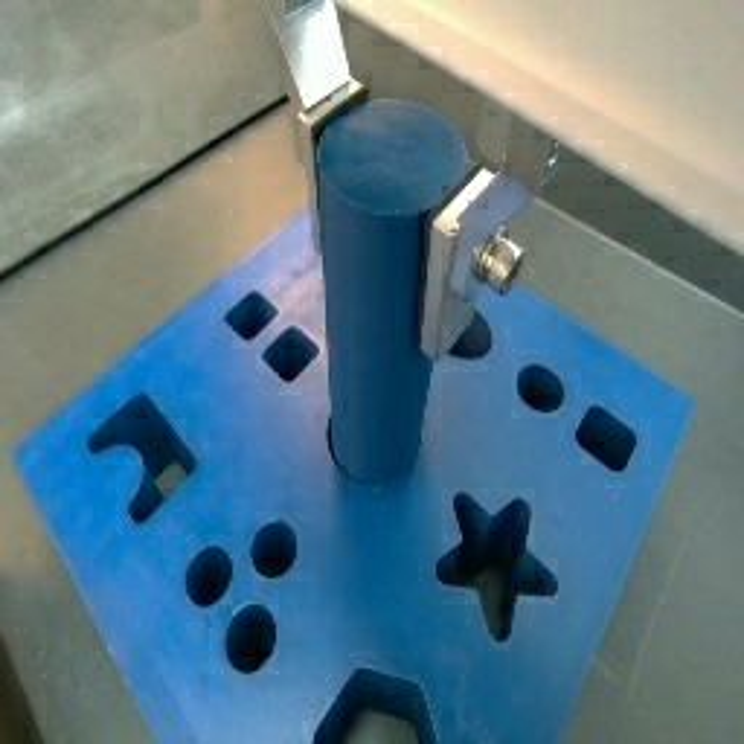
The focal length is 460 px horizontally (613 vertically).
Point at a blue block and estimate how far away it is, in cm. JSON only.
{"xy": [242, 588], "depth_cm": 17.5}
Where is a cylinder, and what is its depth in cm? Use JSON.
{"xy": [385, 167], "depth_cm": 11.1}
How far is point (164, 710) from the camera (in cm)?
15.4
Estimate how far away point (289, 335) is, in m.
0.246
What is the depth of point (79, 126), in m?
0.380
